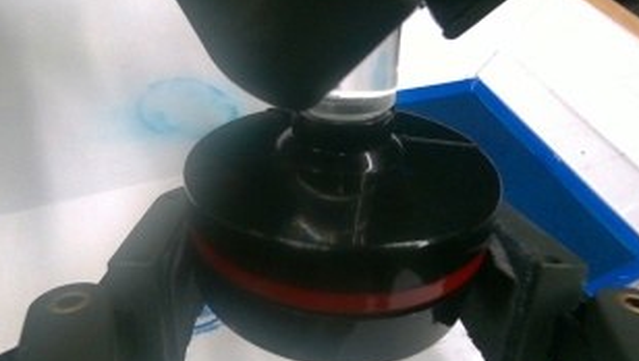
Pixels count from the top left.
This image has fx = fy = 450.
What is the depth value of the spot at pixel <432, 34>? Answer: 0.328 m
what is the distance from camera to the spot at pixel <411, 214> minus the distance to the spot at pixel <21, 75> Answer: -0.135 m
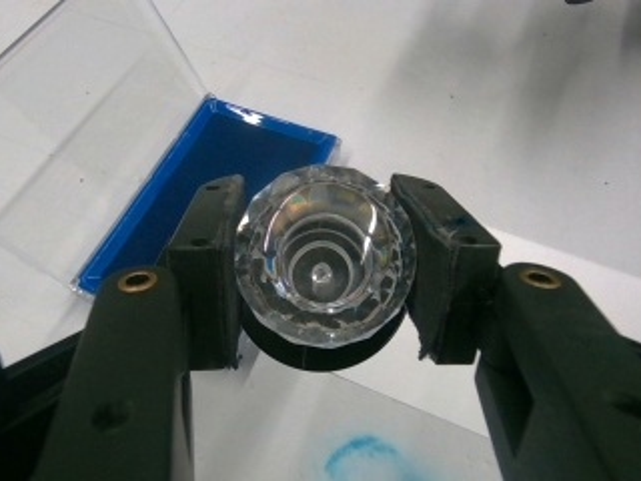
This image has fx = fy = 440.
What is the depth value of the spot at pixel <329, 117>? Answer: 0.273 m
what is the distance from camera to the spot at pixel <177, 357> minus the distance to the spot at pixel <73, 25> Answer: -0.123 m
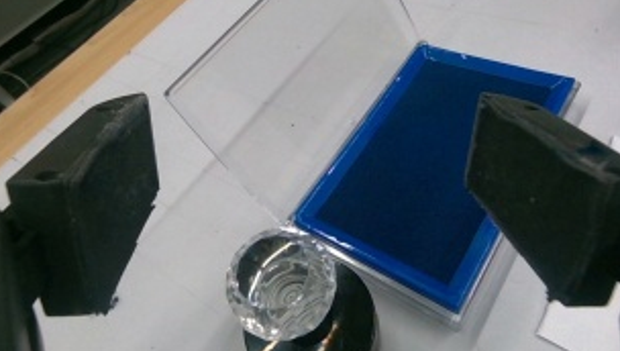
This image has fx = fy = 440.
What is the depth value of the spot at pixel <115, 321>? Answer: 0.220 m
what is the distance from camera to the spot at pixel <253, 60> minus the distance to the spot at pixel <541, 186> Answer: 0.108 m
